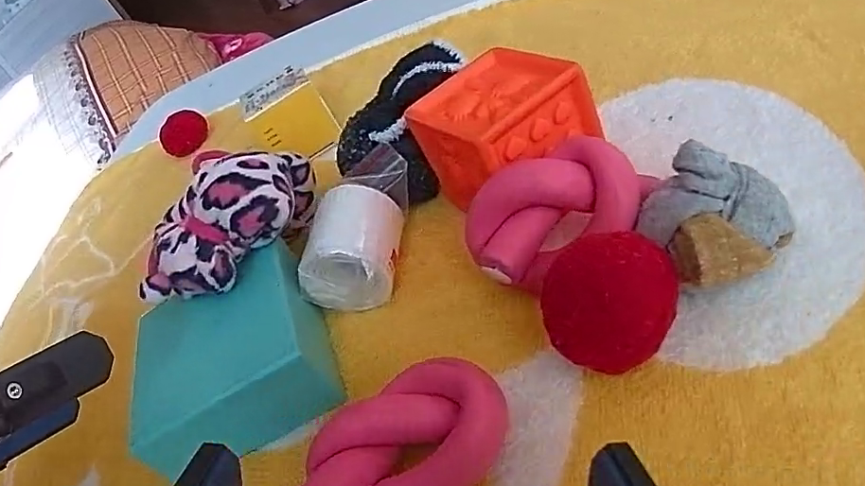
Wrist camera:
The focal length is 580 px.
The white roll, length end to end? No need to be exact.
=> I'd say 0.05 metres.
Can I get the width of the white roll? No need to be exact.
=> I'd say 0.04 metres.
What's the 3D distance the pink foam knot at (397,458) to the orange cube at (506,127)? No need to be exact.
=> Roughly 0.11 metres.
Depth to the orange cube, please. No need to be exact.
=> 0.19 metres, roughly.
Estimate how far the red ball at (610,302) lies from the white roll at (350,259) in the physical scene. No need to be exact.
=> The distance is about 0.10 metres.
